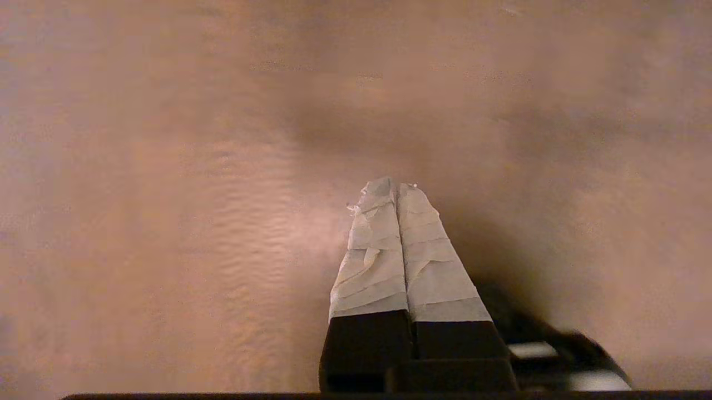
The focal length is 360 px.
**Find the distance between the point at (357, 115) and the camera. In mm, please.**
About 571 millimeters from the camera.

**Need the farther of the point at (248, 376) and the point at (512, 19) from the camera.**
The point at (248, 376) is the farther one.

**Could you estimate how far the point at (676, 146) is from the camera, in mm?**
Looks like 676 millimeters.

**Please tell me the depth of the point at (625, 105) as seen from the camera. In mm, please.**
That's 626 millimeters.

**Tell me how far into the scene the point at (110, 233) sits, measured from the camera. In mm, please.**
The point at (110, 233) sits about 604 millimeters away.

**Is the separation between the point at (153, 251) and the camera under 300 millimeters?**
nope

